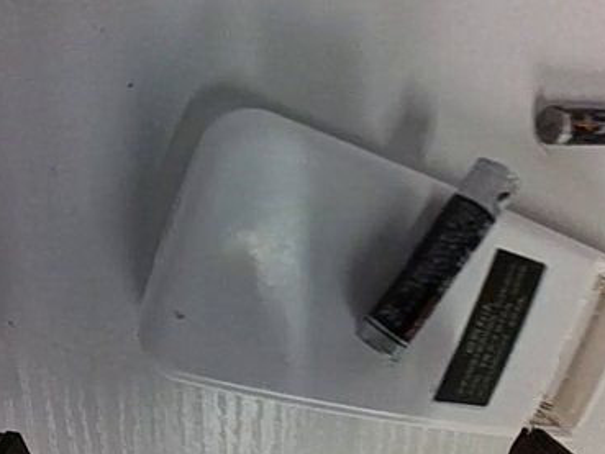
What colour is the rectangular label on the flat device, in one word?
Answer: black
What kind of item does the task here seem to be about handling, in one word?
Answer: batteries
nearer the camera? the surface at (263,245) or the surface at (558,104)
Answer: I'd say the surface at (263,245).
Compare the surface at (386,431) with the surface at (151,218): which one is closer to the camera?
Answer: The surface at (151,218) is nearer the lens.
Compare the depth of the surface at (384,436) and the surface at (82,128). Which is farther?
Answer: I think the surface at (384,436).
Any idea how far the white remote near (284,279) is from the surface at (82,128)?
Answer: Straight line: 49 millimeters.
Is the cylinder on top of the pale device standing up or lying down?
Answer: lying on its side
